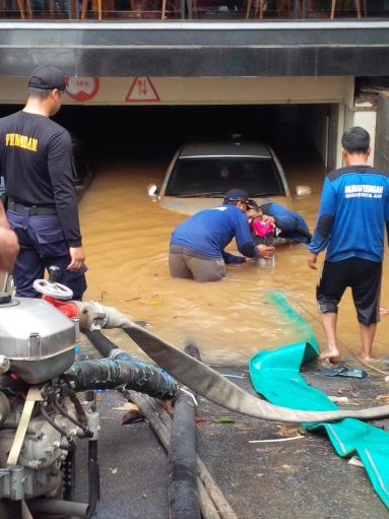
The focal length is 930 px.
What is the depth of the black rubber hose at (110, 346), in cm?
543.0
